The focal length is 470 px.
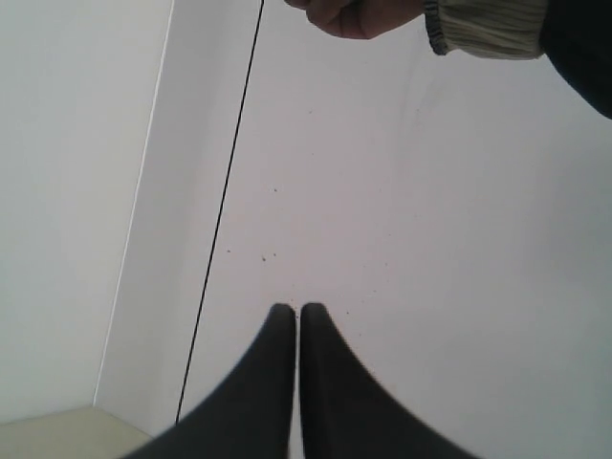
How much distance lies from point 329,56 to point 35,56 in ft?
1.745

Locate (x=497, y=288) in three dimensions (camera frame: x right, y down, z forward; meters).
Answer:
(0.267, 0.108, 0.658)

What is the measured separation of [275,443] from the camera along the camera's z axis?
0.201ft

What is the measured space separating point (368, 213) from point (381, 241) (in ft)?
0.166

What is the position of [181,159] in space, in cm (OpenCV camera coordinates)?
(-26.5, -11.0, 101.3)

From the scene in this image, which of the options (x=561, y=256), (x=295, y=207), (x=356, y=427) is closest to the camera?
(x=356, y=427)

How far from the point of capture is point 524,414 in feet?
2.046

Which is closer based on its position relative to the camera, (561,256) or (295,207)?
(561,256)

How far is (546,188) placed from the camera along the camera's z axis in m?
0.640

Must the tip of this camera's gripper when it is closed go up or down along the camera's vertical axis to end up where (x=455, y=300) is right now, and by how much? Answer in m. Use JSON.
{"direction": "down", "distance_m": 0.099}

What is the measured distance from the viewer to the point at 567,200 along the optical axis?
626 mm

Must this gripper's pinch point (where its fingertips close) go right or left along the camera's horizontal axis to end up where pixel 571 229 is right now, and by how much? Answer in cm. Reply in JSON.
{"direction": "right", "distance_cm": 34.7}

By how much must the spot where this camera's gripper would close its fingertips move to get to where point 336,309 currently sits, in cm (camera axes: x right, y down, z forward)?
(5.3, 13.3, 66.4)

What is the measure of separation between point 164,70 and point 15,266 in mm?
506

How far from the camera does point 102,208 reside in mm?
1024

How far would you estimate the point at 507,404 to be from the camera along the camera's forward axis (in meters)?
0.636

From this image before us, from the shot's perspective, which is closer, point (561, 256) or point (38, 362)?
point (561, 256)

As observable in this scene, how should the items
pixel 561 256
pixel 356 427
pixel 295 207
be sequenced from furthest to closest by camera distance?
1. pixel 295 207
2. pixel 561 256
3. pixel 356 427

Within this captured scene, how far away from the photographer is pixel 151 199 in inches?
41.36

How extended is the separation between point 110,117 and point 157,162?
0.431 ft

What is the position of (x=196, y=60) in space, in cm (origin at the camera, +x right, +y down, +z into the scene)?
(-23.1, -31.9, 101.1)

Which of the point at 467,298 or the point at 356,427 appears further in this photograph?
the point at 467,298

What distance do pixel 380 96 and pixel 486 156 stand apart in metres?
0.201

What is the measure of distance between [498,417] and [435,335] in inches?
5.10

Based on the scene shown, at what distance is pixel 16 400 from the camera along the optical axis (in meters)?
0.935

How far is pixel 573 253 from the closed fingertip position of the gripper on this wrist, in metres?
0.604

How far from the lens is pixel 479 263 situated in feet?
2.210
